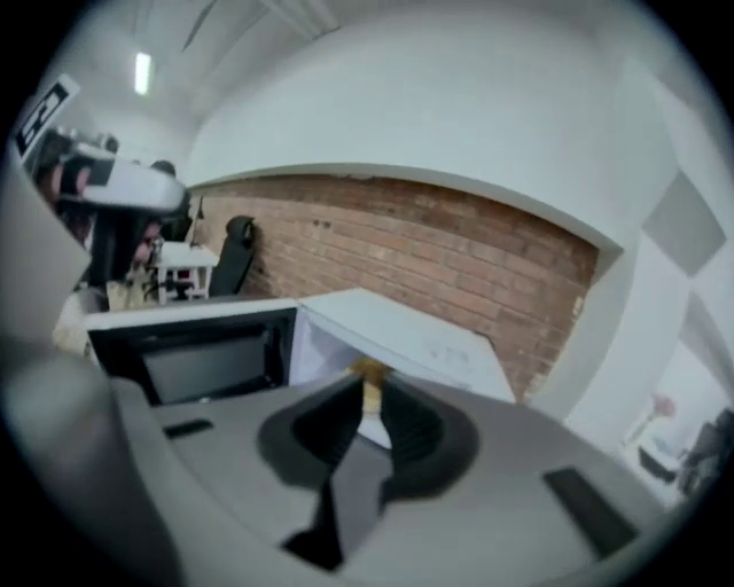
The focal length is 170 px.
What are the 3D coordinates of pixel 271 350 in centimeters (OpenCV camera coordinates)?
(-20.9, 13.0, 32.6)

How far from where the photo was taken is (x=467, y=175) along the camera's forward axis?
0.383 metres

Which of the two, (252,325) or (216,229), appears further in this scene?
(216,229)

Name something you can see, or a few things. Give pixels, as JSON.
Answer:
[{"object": "yellowish container", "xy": [371, 369]}]

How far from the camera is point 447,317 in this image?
56.4 centimetres

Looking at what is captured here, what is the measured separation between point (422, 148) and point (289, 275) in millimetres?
814

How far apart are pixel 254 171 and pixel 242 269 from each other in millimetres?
598

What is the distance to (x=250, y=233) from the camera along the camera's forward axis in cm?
100.0

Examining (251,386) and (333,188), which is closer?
(251,386)

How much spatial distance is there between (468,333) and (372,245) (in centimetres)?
45.2

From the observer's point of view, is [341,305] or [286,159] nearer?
[341,305]

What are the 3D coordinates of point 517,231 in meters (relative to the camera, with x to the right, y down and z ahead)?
(0.479, -0.189, 0.444)

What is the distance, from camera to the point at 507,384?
226 millimetres

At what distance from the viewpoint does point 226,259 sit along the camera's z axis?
0.934 m

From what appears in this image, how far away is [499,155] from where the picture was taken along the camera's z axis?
0.337 meters

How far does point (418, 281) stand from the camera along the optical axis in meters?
0.598

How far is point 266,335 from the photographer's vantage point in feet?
0.985

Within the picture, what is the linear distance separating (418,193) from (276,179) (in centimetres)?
86.7
